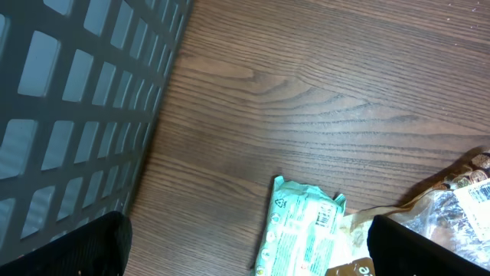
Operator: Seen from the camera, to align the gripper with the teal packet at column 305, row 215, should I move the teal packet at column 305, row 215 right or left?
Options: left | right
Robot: left
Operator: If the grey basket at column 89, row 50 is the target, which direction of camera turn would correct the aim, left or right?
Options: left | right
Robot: left
